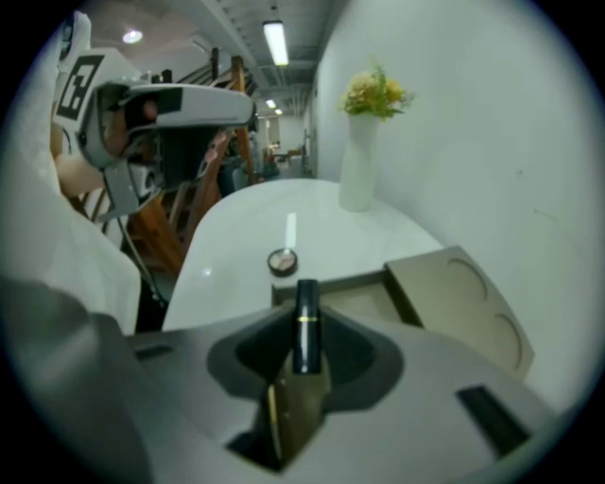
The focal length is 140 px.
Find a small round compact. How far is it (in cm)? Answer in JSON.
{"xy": [282, 261], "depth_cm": 21.9}
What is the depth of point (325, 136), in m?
1.657
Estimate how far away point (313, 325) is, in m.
0.103
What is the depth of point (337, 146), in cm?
119.3
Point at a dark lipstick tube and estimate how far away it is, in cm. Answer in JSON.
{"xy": [305, 301], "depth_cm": 11.3}
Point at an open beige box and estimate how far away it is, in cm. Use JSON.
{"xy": [372, 301], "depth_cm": 17.4}
